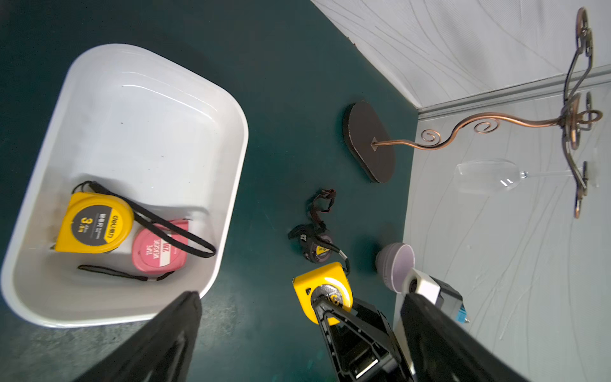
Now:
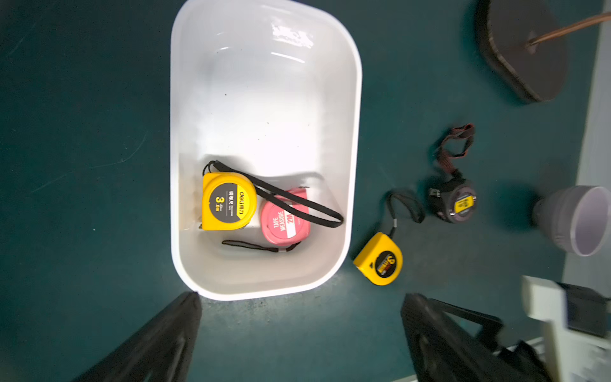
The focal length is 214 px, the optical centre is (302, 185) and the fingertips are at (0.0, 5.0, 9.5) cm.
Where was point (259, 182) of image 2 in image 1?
[139, 209]
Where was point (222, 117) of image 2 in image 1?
[112, 142]
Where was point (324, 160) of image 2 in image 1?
[212, 198]
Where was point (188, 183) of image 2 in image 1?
[50, 198]
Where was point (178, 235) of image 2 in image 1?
[18, 253]
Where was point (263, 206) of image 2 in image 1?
[139, 232]
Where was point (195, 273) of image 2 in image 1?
[30, 298]
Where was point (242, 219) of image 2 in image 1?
[110, 243]
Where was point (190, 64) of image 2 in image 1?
[86, 89]
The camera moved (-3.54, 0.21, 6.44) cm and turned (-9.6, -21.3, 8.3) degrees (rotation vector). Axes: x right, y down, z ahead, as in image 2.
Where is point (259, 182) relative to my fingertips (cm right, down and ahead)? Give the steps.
Same point in image 1: (139, 209)
Lens distortion: small
With the camera's turn undone = (139, 209) rotated by (9.6, 21.3, -8.3) degrees = (243, 186)
Parallax in x = 243 - 259 = -16 px
Pixels from centre = 243 - 302 = -59 px
Depth = (focal length * move right - pixels from centre * move ahead) / parallax = (214 * (-3.54) - (-59) * 6.44) / (-16) = (-757.56 - (-379.96)) / (-16) = -377.6 / (-16) = 23.6 cm
Right of the camera = (x - centre x) * depth / focal length = (259 - 302) * 23.6 / 214 = -4.7 cm
Down from the camera = (y - centre y) * depth / focal length = (182 - 185) * 23.6 / 214 = -0.3 cm
Offset = (right, down, depth) - fingertips = (-4.7, -0.3, 23.6) - (0.0, 5.0, 9.5) = (-4.7, -5.3, 14.1) cm
Would the fingertips close on that exact spot? no
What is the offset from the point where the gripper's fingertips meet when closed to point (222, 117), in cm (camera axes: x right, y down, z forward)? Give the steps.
Same point in image 1: (112, 142)
Lens distortion: small, but non-square pixels can throw off triangulation
Depth: about 23.0 cm
Right of the camera: about -8.5 cm
Down from the camera: about -6.8 cm
Offset = (right, down, depth) - fingertips = (-8.5, -6.8, 23.0) - (0.0, 5.0, 9.5) = (-8.5, -11.8, 13.5) cm
Would the fingertips close on that exact spot? no
